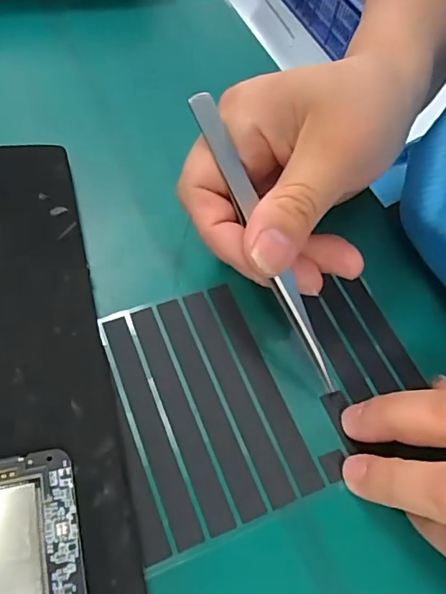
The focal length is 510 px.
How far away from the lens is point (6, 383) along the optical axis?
18.2 centimetres

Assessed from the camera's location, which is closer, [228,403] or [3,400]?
[3,400]

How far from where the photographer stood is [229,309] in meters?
0.23

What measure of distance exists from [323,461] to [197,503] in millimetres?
51

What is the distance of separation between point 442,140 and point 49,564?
0.25 metres

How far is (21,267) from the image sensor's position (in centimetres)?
20.5

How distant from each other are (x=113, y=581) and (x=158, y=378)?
0.07m

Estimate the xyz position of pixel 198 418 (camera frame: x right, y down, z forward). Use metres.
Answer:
(-0.011, 0.047, 0.205)

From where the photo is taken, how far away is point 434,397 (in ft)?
0.57

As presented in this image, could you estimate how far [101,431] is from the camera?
185mm

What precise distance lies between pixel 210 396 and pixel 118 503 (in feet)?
0.18

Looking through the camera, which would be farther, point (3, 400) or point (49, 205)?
point (49, 205)

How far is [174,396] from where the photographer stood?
207mm

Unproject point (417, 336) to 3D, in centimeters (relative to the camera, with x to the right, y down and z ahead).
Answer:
(8.4, 1.6, 23.0)

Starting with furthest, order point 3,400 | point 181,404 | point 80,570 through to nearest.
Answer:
point 181,404
point 3,400
point 80,570

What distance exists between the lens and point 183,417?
8.02 inches

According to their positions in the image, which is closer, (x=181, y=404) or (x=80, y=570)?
(x=80, y=570)

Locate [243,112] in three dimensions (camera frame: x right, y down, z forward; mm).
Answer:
(7, -70, 187)

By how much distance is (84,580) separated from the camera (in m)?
0.16

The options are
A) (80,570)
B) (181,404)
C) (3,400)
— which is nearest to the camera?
(80,570)

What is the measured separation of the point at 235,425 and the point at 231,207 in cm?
8.6

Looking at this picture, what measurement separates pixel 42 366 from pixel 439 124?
0.760 ft

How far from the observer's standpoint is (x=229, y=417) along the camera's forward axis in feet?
0.68
